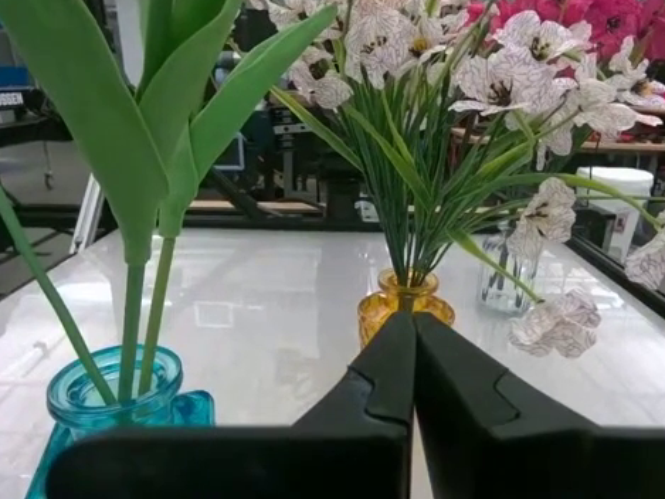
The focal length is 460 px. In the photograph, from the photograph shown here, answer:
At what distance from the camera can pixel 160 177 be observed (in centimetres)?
12.2

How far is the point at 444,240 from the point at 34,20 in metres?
0.225

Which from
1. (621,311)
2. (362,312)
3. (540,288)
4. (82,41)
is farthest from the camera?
(540,288)

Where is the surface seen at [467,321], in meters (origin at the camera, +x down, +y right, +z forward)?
(0.076, 0.144, 0.477)

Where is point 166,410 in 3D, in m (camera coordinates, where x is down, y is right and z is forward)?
(0.062, -0.064, 0.182)

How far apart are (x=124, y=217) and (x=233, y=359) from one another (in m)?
0.307

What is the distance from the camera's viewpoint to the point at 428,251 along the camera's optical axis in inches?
11.28

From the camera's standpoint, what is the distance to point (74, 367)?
0.604ft

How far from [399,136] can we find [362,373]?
0.173 metres

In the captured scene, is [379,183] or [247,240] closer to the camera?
[379,183]

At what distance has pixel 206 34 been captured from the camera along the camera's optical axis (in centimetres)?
11.4

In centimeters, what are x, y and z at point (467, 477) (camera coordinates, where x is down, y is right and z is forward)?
(3.2, 1.9, 6.3)

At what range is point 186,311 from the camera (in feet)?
1.634

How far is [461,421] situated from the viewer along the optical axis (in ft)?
0.214

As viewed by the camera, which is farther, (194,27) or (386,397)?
(194,27)

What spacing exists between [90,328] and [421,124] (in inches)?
15.29

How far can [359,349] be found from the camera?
428 mm

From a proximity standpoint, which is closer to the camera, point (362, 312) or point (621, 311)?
point (362, 312)

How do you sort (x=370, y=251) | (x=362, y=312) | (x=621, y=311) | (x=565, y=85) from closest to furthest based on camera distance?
(x=565, y=85), (x=362, y=312), (x=621, y=311), (x=370, y=251)

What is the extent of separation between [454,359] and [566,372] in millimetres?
375

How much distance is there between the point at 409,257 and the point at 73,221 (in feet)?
2.167

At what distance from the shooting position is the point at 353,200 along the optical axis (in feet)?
2.476

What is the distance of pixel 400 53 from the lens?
7.26 inches
